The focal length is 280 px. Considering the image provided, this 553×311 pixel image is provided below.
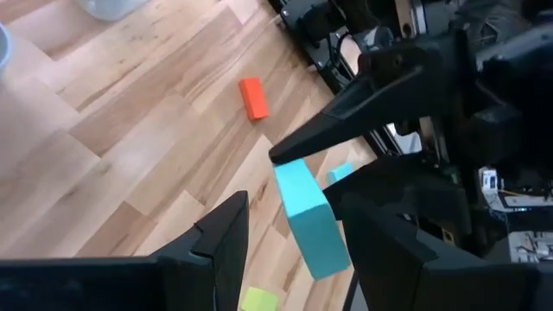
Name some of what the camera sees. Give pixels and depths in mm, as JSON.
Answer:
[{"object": "blue block", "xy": [310, 217], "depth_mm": 96}]

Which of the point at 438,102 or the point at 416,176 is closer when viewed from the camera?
the point at 438,102

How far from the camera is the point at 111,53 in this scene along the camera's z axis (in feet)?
0.981

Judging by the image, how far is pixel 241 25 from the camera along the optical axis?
430mm

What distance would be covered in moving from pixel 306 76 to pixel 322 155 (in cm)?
14.8

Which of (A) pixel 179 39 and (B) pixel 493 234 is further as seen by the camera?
(A) pixel 179 39

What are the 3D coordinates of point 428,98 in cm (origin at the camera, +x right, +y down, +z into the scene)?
(6.9, -2.8, 12.8)

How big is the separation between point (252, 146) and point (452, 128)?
29.5cm

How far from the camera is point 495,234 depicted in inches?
6.33

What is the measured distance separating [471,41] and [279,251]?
1.162 ft

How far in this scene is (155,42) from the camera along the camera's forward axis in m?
0.335

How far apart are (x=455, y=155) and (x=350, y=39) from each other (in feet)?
1.658

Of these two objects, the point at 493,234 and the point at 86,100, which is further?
the point at 86,100

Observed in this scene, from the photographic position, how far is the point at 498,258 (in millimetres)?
159

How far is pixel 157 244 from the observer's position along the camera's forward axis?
0.992 feet

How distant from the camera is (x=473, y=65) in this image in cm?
13.1

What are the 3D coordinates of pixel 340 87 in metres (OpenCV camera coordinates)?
(0.120, -0.137, 0.545)

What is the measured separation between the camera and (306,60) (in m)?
0.521
